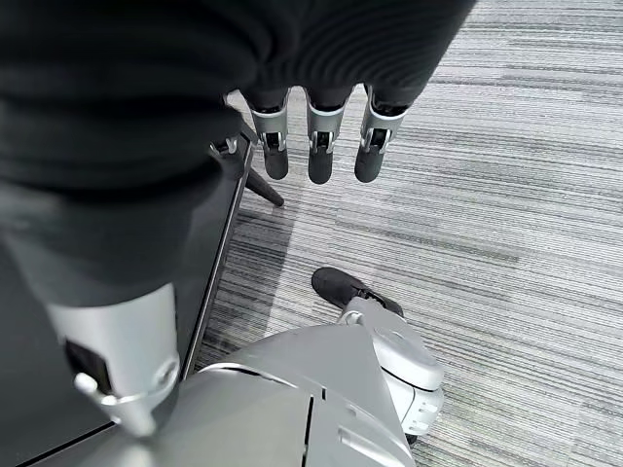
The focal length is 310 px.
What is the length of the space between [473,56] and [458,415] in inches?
26.90

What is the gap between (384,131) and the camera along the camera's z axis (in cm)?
13.7

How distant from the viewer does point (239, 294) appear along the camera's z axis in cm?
68.4

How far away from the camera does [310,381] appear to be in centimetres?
13.5

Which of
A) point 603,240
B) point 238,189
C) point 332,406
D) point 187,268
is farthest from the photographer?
point 603,240

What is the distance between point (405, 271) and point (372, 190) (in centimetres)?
17.8

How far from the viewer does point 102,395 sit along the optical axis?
80 millimetres

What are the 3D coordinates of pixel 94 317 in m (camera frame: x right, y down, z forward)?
(-0.046, 0.016, 0.070)

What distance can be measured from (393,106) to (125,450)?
14.1 centimetres

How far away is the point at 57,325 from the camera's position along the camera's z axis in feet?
0.243

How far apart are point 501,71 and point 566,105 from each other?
0.132 meters

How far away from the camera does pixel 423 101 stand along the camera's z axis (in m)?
0.632

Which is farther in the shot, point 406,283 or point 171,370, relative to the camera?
point 406,283

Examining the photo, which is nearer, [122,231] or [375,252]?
[122,231]

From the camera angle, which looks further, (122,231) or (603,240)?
(603,240)

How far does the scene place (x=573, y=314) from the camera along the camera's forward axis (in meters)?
0.512

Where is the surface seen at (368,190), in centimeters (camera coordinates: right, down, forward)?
(14.8, -12.2, 63.3)

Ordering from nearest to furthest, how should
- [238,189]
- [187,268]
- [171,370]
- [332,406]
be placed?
[171,370] → [332,406] → [187,268] → [238,189]

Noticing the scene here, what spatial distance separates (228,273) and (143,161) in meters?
0.657

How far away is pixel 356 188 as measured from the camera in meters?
0.636

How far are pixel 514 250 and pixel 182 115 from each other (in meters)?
0.639

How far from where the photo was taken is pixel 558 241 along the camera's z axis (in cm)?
53.3

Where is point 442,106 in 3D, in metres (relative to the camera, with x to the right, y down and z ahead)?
(0.291, -0.286, 0.618)
